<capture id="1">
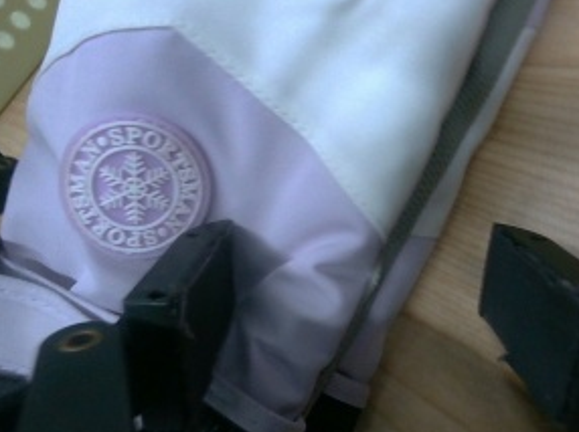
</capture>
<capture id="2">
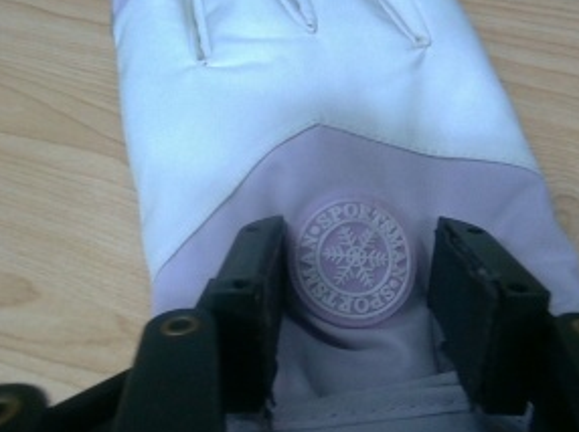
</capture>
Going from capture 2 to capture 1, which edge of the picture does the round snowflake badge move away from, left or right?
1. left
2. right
2
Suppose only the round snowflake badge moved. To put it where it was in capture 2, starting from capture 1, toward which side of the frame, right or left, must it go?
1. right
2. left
1
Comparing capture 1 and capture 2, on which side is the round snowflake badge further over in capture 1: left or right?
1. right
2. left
2
